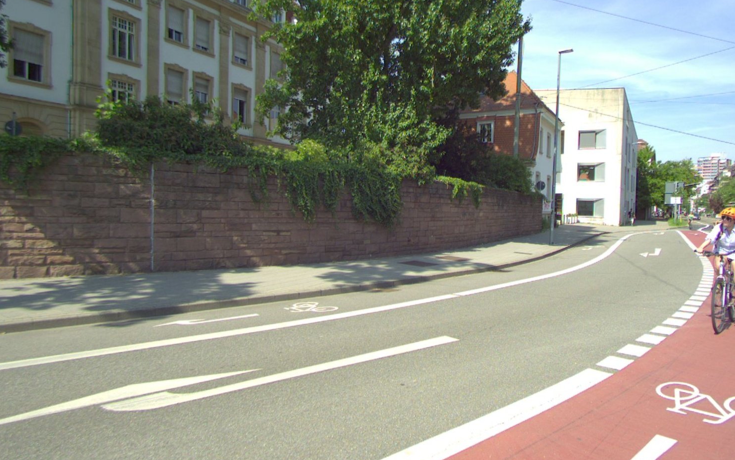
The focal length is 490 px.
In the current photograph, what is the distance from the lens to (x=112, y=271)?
1000cm

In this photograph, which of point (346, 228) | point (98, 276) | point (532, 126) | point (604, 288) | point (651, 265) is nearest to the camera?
point (98, 276)

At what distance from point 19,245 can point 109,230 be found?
1.49m

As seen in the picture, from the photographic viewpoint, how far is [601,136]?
5071 centimetres

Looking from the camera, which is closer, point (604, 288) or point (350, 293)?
point (350, 293)

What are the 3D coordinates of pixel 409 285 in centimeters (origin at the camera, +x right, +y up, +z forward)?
(91, -115, 1056)

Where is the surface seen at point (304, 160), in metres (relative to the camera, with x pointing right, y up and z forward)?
(-1.62, 1.71, 12.65)

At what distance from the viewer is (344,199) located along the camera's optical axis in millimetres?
13449

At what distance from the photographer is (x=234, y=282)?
962cm

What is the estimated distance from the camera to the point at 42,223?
30.8 ft

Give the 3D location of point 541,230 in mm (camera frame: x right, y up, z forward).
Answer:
(10934, 9, 30824)

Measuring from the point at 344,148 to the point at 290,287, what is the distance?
1130cm

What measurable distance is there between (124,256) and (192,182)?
2012 mm

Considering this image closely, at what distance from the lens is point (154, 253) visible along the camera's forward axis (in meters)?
10.4

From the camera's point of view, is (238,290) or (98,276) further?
(98,276)

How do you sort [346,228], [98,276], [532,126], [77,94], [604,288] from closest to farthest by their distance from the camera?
[98,276]
[604,288]
[346,228]
[77,94]
[532,126]

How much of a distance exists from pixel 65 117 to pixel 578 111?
46096mm

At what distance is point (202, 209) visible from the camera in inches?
431

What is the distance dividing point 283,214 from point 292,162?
1.25 metres

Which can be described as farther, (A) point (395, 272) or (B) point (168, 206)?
(A) point (395, 272)

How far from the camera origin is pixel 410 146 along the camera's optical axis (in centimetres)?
1926

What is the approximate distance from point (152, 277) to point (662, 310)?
919 cm

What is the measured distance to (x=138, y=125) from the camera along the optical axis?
35.4ft
